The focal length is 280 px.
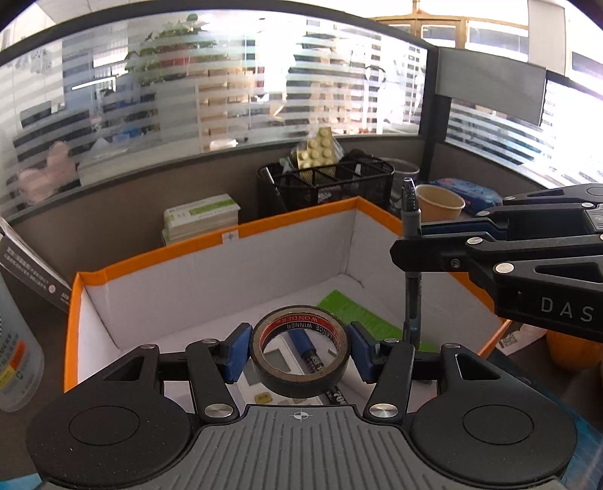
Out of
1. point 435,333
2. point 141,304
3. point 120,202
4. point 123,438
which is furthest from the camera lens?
point 120,202

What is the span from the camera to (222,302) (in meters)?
0.272

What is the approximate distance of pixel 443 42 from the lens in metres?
2.751

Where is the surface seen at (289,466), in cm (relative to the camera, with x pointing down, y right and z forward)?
(3.8, -0.2, 4.1)

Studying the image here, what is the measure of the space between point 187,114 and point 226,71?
7.4cm

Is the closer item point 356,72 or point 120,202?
point 120,202

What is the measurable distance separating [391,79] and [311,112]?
0.190m

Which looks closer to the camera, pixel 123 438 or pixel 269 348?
pixel 123 438

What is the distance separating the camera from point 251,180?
1.273 ft

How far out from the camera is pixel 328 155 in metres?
0.415

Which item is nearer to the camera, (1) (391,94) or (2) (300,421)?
(2) (300,421)

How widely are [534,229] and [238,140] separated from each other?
1.168ft

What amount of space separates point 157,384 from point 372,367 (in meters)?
0.074

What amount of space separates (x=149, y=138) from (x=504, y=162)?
0.604 meters

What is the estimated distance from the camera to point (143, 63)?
0.230 metres

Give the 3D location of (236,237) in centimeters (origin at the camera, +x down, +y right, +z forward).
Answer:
(-2.0, -5.8, 24.1)

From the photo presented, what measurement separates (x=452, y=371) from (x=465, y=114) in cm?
59.1

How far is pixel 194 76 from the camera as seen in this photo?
0.900 feet

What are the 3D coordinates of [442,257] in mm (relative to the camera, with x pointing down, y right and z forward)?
(-1, 65, 121)

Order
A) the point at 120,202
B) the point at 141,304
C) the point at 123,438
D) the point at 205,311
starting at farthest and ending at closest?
1. the point at 120,202
2. the point at 205,311
3. the point at 141,304
4. the point at 123,438

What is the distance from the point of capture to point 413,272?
0.149 meters

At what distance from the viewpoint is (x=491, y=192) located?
41.7 centimetres

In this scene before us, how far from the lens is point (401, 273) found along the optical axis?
26.8 cm
